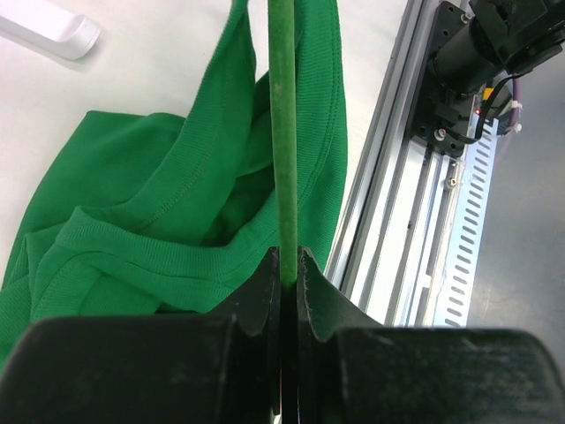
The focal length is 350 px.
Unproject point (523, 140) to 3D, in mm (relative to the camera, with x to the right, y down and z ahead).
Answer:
(292, -89, 420)

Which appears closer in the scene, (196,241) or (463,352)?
(463,352)

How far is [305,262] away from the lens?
123 mm

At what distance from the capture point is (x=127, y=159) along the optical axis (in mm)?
256

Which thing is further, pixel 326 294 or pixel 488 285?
pixel 488 285

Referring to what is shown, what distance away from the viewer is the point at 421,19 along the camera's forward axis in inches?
16.15

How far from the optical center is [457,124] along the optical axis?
1.243 feet

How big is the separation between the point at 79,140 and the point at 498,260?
16.24 inches

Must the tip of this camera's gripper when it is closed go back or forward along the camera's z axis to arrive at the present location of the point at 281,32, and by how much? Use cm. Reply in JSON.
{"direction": "back", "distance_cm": 7.7}

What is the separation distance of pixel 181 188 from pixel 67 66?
0.145 meters

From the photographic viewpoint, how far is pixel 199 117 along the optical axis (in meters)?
0.241

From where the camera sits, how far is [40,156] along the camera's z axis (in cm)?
25.5

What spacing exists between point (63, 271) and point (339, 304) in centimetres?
20.7

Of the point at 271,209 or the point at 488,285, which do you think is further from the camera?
the point at 488,285

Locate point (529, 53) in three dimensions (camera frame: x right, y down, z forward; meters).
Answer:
(0.205, -0.134, 0.288)

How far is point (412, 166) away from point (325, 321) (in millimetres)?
321

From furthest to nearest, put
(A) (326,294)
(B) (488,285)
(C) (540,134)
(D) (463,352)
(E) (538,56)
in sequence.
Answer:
(C) (540,134)
(B) (488,285)
(E) (538,56)
(A) (326,294)
(D) (463,352)

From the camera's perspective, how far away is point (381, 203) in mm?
341

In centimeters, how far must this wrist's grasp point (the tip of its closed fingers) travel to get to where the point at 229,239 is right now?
11.1

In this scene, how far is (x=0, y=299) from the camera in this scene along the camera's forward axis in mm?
217

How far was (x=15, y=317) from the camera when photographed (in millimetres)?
213

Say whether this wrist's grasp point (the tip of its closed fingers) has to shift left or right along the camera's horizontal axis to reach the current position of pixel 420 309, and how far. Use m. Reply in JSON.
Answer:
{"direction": "right", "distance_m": 0.127}

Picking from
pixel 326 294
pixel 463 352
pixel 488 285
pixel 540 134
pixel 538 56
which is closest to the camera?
pixel 463 352

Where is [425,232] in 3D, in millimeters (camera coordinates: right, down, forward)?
(141, 20, 349)

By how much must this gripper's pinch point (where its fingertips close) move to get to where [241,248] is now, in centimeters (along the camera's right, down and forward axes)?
(-3.2, 0.6, 8.9)

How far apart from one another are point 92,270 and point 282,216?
18.8 cm

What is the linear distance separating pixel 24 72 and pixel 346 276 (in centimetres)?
31.0
